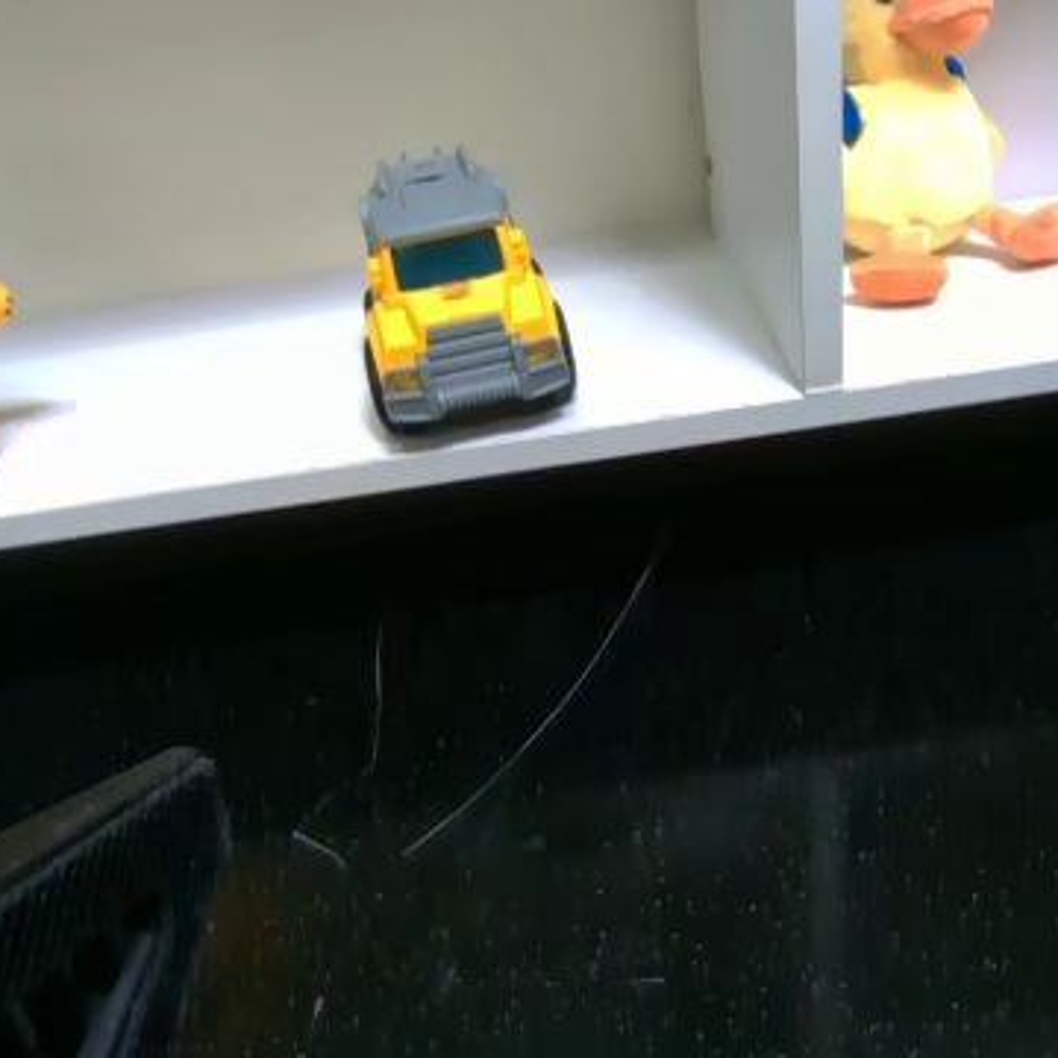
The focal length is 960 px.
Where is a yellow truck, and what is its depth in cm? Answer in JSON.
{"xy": [468, 327], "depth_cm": 28.4}
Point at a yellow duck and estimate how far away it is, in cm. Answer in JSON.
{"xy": [918, 130], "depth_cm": 33.7}
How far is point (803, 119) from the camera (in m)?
0.267
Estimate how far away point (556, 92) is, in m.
0.418
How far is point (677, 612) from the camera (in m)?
0.379
